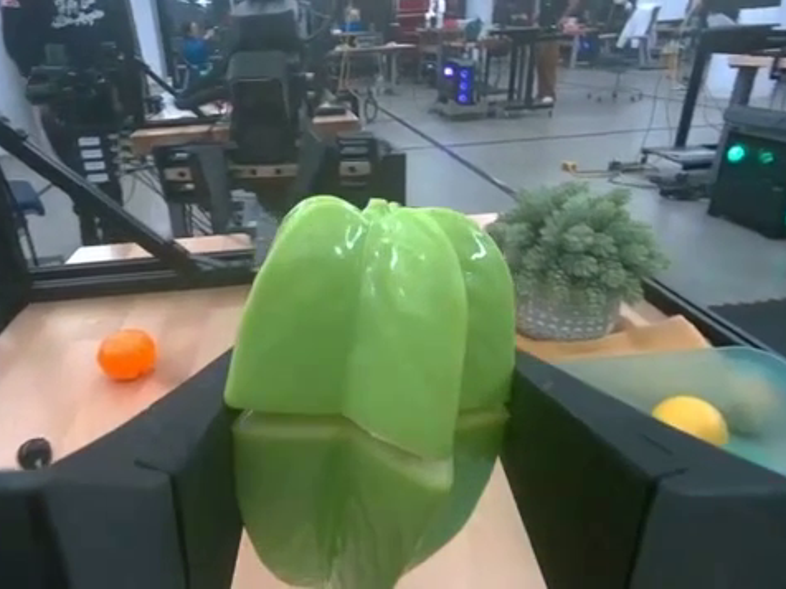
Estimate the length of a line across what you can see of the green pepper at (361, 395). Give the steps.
True size ≈ 4.8 cm
Opposite edges: (227, 379), (507, 414)
Size in the image = √((507 − 227)² + (414 − 379)²) = 282 px
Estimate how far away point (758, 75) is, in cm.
330.9
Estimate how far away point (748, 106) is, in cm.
334.9
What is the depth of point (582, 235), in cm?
42.1
